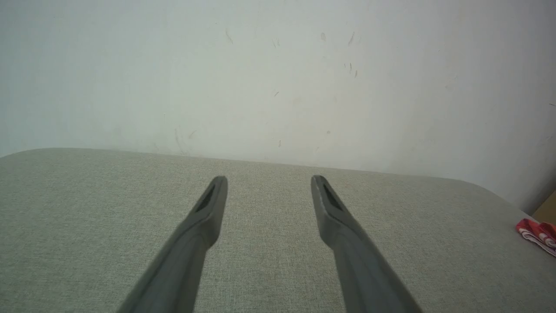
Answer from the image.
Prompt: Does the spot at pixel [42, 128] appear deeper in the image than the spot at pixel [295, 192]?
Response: Yes

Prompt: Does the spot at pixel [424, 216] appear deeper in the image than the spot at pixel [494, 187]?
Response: No

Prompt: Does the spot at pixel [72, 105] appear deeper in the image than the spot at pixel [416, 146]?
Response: No

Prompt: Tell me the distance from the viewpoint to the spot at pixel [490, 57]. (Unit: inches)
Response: About 20.4 inches

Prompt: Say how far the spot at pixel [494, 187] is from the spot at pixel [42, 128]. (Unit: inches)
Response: About 55.5 inches

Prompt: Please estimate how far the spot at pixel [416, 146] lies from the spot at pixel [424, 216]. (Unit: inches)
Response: About 14.0 inches

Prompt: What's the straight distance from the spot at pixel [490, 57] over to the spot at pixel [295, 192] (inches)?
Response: About 24.6 inches

